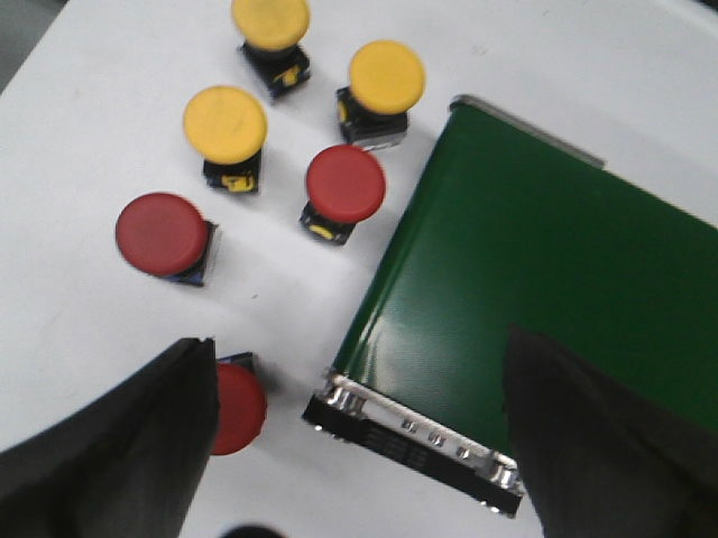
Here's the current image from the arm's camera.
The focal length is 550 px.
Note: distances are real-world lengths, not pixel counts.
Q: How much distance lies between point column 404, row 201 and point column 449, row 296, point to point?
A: Around 9.3 centimeters
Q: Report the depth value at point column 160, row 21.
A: Around 33.7 centimeters
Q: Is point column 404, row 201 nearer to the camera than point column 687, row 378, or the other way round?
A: Point column 687, row 378
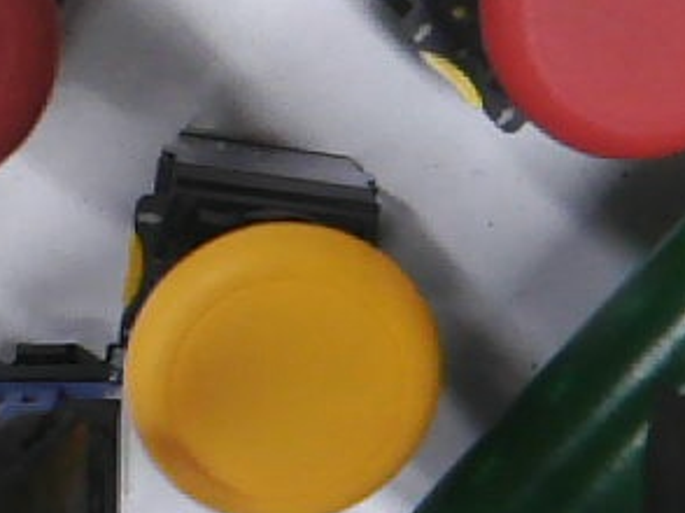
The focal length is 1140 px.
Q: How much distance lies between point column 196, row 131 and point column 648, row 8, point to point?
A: Around 9.6 centimeters
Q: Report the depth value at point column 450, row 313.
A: Around 21.9 centimeters
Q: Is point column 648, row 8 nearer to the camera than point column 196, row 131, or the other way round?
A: Point column 648, row 8
